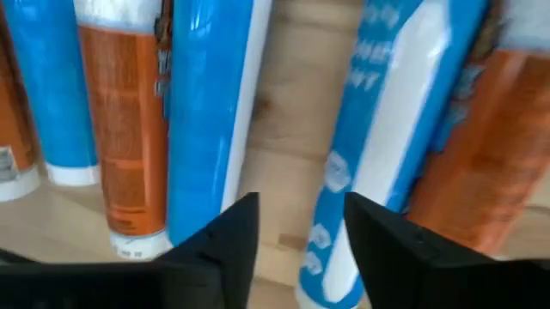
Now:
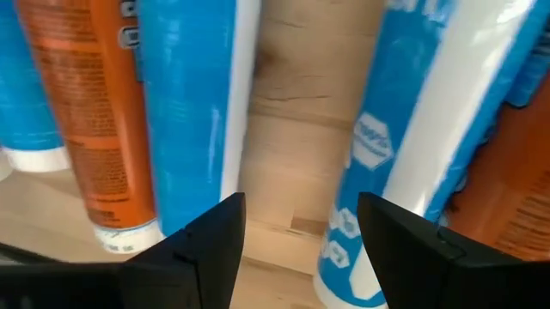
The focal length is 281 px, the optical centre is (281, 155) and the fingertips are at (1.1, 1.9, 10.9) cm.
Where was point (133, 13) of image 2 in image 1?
[167, 71]
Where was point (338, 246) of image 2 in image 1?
[313, 256]
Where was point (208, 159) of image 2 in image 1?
[213, 181]
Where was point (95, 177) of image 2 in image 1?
[121, 191]
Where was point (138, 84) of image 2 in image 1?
[165, 120]
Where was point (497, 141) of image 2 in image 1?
[427, 178]
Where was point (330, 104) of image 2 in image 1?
[310, 142]
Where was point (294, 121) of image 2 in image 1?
[281, 154]
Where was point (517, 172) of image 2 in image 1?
[440, 200]
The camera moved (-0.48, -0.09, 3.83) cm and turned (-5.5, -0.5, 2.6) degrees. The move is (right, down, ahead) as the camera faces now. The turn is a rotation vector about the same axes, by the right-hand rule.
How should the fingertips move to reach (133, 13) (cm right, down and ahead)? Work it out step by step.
In image 1: (167, 71)
Lens distortion: small
With the camera's turn undone = (167, 71) rotated by (5.5, 0.5, -2.6) degrees = (162, 46)
Disparity in y = 46 - 13 = 33 px
Pixels from centre = 46 - 155 = -109 px
Depth = (focal length * move down - pixels from centre * move ahead) / disparity = (281 * (-0.09) - (-109) * 3.83) / 33 = (-25.29 - (-417.47)) / 33 = 392.18 / 33 = 11.9 cm
Right of the camera = (x - centre x) * depth / focal length = (133 - 281) * 11.9 / 281 = -6.3 cm
Down from the camera = (y - centre y) * depth / focal length = (13 - 155) * 11.9 / 281 = -6.0 cm
Offset = (right, down, depth) - fingertips = (-6.3, -6.0, 11.9) - (1.1, 1.9, 10.9) = (-7.4, -7.9, 1.0) cm
Between the fingers? no
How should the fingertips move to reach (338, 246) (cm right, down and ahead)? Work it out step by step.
In image 1: (313, 256)
Lens distortion: small
With the camera's turn undone = (313, 256) rotated by (5.5, 0.5, -2.6) degrees = (318, 225)
Disparity in y = 225 - 246 = -21 px
Pixels from centre = 225 - 155 = 70 px
Depth = (focal length * move down - pixels from centre * move ahead) / disparity = (281 * (-0.09) - 70 * 3.83) / (-21) = (-25.29 - 268.1) / (-21) = -293.39 / (-21) = 14.0 cm
Right of the camera = (x - centre x) * depth / focal length = (338 - 281) * 14.0 / 281 = 2.8 cm
Down from the camera = (y - centre y) * depth / focal length = (246 - 155) * 14.0 / 281 = 4.5 cm
Offset = (right, down, depth) - fingertips = (2.8, 4.5, 14.0) - (1.1, 1.9, 10.9) = (1.7, 2.6, 3.1) cm
Between the fingers? no
